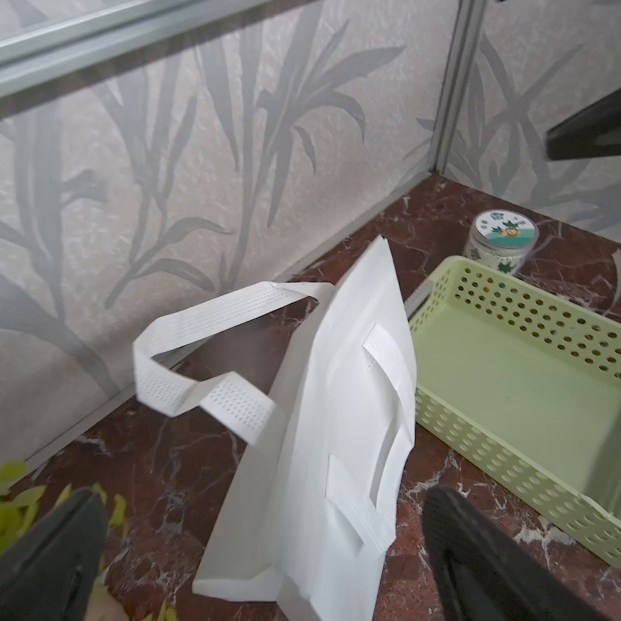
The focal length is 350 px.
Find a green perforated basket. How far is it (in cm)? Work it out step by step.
Position in the image: (582, 410)
Edges: (533, 507), (613, 321)
Apparent size = sqrt((613 - 533)^2 + (507 - 321)^2) = 202 px
True size ≈ 21.8 cm
Distance from the camera = focal length * true size / apparent size = 350 * 21.8 / 202 = 37.8 cm
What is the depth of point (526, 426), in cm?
41.3
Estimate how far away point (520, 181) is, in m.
0.71
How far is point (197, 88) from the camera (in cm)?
40.4
